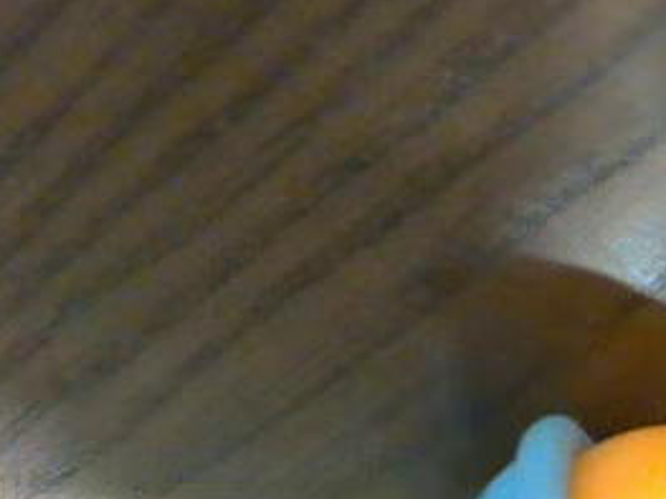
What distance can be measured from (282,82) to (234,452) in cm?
4.0

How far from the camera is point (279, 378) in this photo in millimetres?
88

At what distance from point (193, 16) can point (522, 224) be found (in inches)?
1.38

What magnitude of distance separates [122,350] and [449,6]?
4.7cm

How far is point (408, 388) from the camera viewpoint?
8.8 centimetres

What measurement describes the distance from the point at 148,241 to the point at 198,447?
2.4 cm

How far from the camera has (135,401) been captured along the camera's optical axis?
0.299 feet

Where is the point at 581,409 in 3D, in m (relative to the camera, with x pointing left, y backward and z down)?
(-0.027, -0.086, 0.017)

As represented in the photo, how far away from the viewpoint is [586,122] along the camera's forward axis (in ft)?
0.250

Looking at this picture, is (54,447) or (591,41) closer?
(591,41)

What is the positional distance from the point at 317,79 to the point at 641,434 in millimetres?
49

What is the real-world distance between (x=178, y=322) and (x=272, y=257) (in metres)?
0.012

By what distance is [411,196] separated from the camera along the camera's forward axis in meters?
0.081

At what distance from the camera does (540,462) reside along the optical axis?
0.261ft

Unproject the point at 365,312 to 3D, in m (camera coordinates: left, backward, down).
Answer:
(-0.004, -0.085, 0.007)

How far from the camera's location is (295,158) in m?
0.081

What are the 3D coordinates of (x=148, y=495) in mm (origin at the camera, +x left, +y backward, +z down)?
(20, -95, 28)

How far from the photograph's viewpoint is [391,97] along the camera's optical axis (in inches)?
3.06

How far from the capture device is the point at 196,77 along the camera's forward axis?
7.9 centimetres
